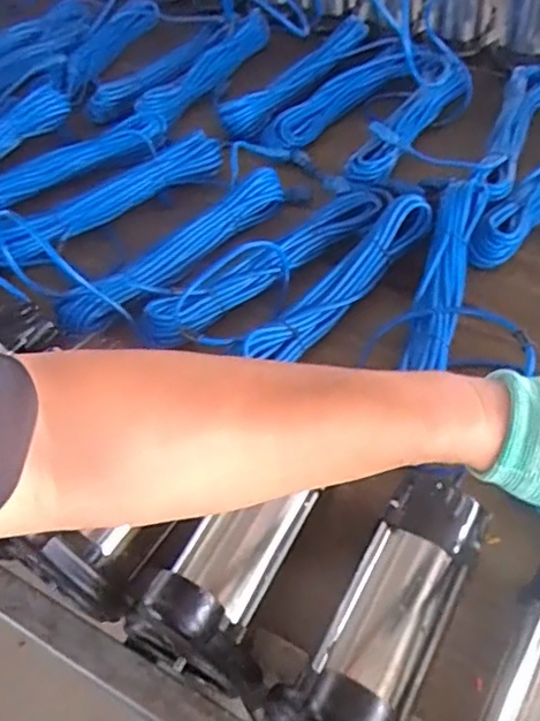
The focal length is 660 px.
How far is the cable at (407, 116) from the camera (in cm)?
99.2
